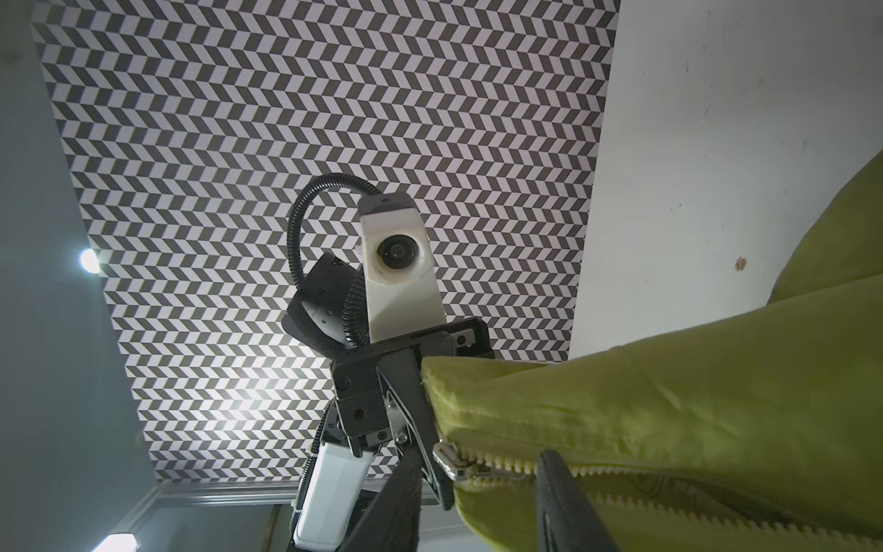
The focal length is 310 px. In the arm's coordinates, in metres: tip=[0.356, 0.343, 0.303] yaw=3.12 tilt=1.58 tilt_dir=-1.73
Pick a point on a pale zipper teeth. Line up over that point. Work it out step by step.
Pale zipper teeth: at (607, 470)
Spot straight below the gripper: (831, 484)
Gap right in the picture ≈ -0.015 m
Gap up in the picture ≈ 0.015 m
Picture right, in the arm's axes = (cos(yaw), sin(yaw)) = (cos(3.12), sin(3.12)) = (-1.000, 0.022)
Picture up, in the arm's axes = (-sin(yaw), cos(yaw)) = (-0.022, -1.000)
Move = gap right × picture right + gap up × picture up = -0.015 × (-1.000, 0.022) + 0.015 × (-0.022, -1.000) = (0.015, -0.015) m
Target = tip + move = (0.356, 0.343) + (0.015, -0.015) = (0.371, 0.328) m
Distance to move = √(0.015² + (-0.015)²) = 0.021 m
Lined up before moving (within 0.02 m)? 0.021 ≥ 0.02, so no
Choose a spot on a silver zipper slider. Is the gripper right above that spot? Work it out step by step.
Silver zipper slider: at (451, 461)
Spot straight below the gripper: (831, 484)
Gap right in the picture ≈ -0.027 m
Gap up in the picture ≈ 0.024 m
Picture right, in the arm's axes = (cos(yaw), sin(yaw)) = (cos(3.12), sin(3.12)) = (-1.000, 0.022)
Picture up, in the arm's axes = (-sin(yaw), cos(yaw)) = (-0.022, -1.000)
Move = gap right × picture right + gap up × picture up = -0.027 × (-1.000, 0.022) + 0.024 × (-0.022, -1.000) = (0.026, -0.025) m
Target = tip + move = (0.356, 0.343) + (0.026, -0.025) = (0.382, 0.318) m
Distance to move = √(0.026² + (-0.025)²) = 0.036 m
Lined up (within 0.02 m)? 0.036 ≥ 0.02, so no
